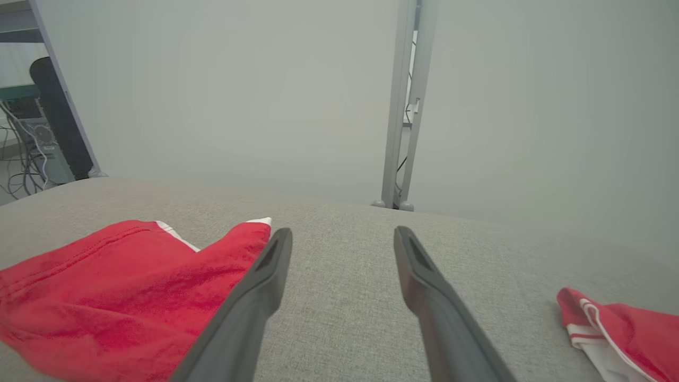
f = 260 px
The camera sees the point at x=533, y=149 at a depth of 55 cm.
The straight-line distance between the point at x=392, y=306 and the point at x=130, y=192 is 49 cm.
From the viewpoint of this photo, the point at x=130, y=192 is 46 cm away.
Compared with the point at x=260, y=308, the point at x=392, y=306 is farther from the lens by 15 cm.
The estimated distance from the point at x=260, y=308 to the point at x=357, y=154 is 59 cm.
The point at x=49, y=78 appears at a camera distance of 92 cm.
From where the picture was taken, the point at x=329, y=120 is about 63 cm away.
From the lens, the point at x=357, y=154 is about 65 cm away.
